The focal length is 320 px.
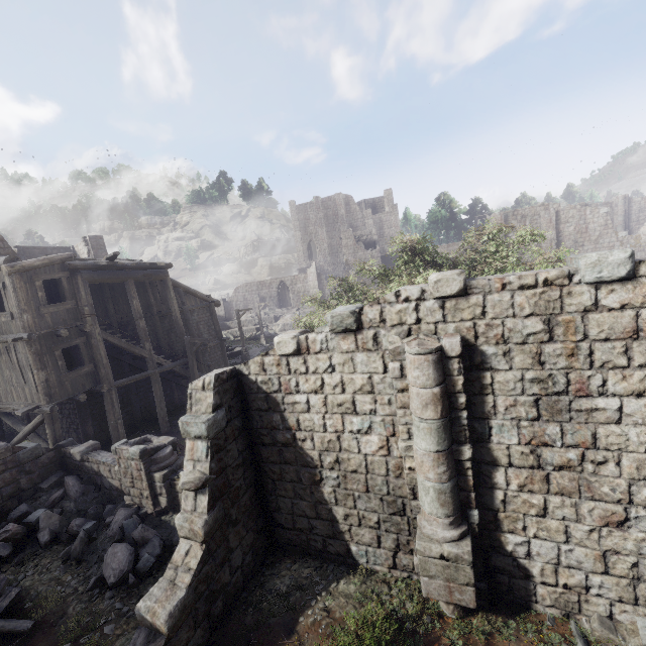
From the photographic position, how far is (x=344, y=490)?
7629 mm

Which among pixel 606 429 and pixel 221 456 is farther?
pixel 221 456

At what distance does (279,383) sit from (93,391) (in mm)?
11436

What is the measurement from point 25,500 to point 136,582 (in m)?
6.44

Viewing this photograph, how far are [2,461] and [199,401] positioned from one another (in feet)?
29.9

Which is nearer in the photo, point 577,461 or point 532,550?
point 577,461

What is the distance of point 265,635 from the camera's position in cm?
663

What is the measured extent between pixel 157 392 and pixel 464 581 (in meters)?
15.5

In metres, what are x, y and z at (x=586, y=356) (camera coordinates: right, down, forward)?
(4.33, 0.56, 5.30)

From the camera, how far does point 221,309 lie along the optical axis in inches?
1857

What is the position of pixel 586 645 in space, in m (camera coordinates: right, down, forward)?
(4.61, 5.64, 5.64)

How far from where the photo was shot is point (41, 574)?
890 cm

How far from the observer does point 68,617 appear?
775 cm

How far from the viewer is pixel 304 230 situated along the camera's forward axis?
210ft

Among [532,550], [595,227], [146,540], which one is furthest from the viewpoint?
[595,227]

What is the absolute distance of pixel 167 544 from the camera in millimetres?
9461

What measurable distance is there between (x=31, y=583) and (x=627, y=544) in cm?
1375

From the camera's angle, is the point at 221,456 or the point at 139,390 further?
the point at 139,390

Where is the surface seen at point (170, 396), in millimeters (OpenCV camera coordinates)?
(-9402, 4499, 19859)

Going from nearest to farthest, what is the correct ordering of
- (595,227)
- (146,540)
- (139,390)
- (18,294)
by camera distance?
(146,540) < (18,294) < (139,390) < (595,227)

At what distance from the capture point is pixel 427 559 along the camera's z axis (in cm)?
621

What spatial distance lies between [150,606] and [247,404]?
4.12 metres

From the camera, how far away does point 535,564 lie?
20.4 feet
